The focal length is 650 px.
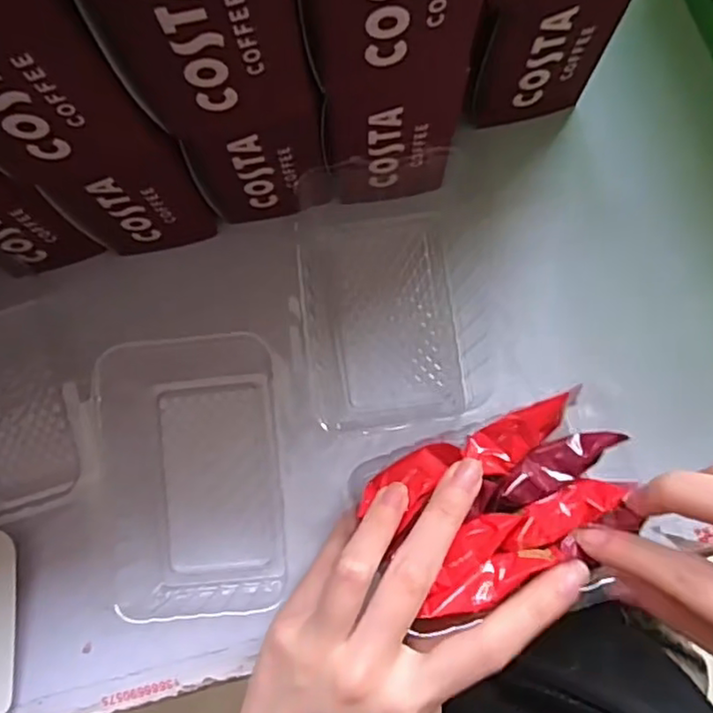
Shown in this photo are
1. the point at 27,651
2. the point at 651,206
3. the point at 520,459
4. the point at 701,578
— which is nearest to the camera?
the point at 701,578

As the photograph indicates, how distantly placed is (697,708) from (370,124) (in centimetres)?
38.7

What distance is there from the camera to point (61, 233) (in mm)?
296

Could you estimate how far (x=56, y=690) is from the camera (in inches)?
11.25

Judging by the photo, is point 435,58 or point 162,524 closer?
point 435,58

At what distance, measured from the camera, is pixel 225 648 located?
28.9cm

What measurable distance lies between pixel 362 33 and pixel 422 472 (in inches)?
6.29

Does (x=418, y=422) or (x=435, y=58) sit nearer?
(x=435, y=58)

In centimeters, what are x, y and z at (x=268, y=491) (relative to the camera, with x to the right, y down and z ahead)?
(-4.2, 6.5, 30.0)

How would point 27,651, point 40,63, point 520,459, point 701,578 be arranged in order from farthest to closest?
point 27,651
point 520,459
point 701,578
point 40,63

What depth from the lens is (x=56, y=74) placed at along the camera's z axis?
7.39 inches

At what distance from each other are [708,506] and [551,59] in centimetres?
19.2

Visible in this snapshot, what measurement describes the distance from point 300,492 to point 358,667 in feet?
0.312

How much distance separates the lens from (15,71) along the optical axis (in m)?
0.181

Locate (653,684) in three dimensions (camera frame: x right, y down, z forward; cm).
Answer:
(18.3, 20.3, 39.0)

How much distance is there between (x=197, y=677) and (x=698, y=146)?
34.9 cm

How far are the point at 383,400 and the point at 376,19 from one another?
0.160 meters

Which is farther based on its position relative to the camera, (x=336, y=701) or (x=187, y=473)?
(x=187, y=473)

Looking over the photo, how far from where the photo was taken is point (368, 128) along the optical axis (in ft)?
0.873

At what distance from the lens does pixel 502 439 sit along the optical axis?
26.1 centimetres

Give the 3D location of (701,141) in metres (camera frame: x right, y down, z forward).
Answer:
(0.164, -0.101, 0.334)

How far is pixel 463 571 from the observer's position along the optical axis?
255 millimetres

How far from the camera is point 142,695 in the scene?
28.6 centimetres
